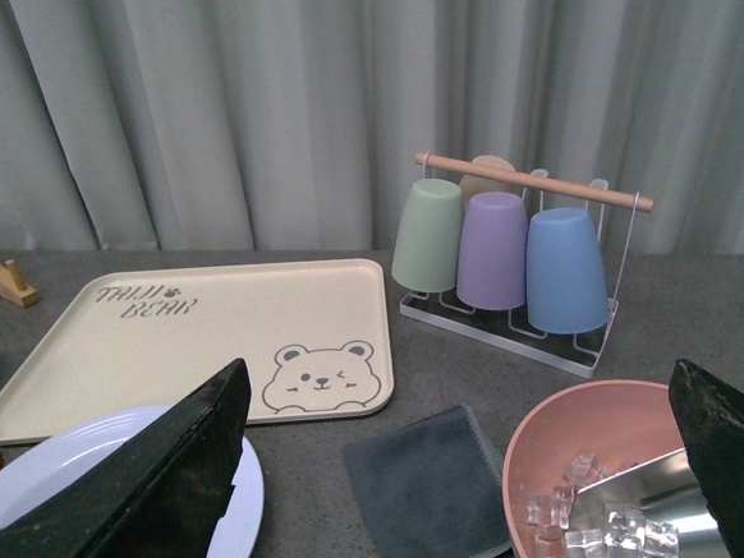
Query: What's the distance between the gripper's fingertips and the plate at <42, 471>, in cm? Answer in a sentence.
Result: Measured at the fingertips, my distance to the plate at <42, 471> is 44.8 centimeters.
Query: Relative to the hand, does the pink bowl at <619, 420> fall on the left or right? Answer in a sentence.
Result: Measured against the claw, the pink bowl at <619, 420> lies right.
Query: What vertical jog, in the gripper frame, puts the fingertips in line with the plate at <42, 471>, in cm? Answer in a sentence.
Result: The gripper's vertical error to the plate at <42, 471>, expressed in its own frame, is 27.8 centimeters down.
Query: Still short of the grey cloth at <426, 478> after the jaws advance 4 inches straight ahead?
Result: Yes.
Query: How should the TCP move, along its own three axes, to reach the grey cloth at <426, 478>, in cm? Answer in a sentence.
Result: In the gripper's own frame, the offset from the fingertips to the grey cloth at <426, 478> is 0.6 centimeters right, 28.5 centimeters down and 18.6 centimeters forward.
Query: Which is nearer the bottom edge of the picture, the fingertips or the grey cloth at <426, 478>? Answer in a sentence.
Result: The grey cloth at <426, 478> is nearer the bottom of the picture than the fingertips.
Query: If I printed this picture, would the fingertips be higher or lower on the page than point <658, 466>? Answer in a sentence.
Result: In the picture, the fingertips appear higher than point <658, 466>.
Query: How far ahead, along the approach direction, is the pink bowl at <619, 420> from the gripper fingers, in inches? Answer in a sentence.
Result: Looking down the gripper's axis, the fingertips are behind the pink bowl at <619, 420> by 7.5 inches.
